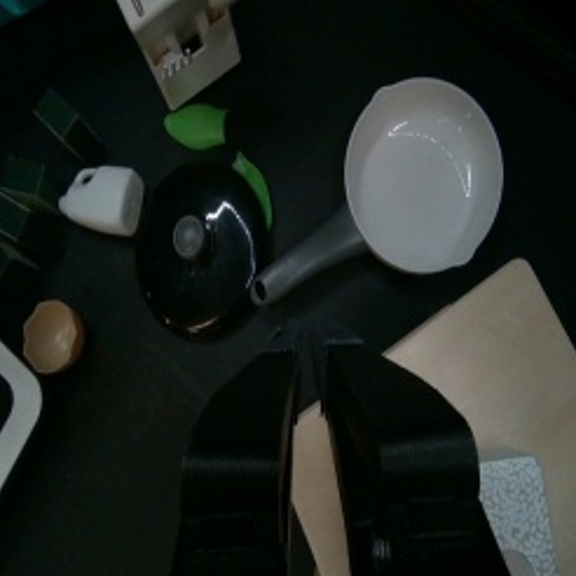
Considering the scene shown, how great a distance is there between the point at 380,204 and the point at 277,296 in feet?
0.329

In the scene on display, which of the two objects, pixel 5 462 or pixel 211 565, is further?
pixel 5 462

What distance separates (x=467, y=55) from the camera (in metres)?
0.315

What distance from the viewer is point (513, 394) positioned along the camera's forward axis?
17.0 centimetres

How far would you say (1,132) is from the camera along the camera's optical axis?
1.127ft

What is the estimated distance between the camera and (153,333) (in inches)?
11.77

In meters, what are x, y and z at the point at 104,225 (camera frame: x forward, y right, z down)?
(0.288, -0.144, -0.037)

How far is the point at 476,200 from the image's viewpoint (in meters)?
0.282

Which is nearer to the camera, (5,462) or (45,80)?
(5,462)

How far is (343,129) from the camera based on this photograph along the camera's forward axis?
31.4cm

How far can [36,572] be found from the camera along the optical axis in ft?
0.901

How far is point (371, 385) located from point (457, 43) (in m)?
0.316

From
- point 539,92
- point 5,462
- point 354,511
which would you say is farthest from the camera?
point 539,92

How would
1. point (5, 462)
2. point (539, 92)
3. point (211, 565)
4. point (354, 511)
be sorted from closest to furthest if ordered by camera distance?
point (211, 565) < point (354, 511) < point (5, 462) < point (539, 92)

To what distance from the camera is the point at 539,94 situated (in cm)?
30.3

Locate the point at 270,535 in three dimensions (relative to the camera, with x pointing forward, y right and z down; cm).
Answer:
(6.9, -0.3, 3.5)

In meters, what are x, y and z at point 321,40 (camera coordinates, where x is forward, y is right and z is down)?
(0.330, 0.031, -0.167)

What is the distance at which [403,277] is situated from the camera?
28.8 cm

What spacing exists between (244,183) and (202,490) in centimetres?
24.9

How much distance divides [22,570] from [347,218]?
31.7 centimetres

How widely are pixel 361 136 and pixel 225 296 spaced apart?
0.476 feet

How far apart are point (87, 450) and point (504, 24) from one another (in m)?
0.430
